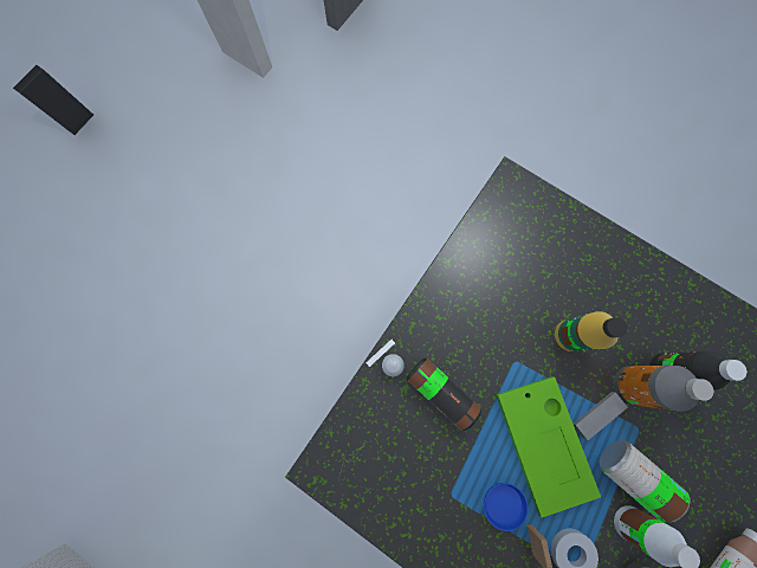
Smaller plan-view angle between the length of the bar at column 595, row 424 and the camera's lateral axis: 36 degrees
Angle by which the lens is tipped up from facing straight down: 12 degrees
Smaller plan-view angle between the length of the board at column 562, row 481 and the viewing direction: 17 degrees
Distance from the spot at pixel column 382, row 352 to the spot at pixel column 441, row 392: 0.132 m
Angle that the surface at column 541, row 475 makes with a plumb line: 90 degrees
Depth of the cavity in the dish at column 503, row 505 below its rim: 0.013 m
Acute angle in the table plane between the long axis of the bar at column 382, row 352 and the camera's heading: 48 degrees
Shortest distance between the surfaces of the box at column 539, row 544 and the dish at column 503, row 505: 0.013 m
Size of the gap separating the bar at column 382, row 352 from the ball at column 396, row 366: 0.012 m
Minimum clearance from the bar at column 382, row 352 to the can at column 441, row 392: 0.055 m
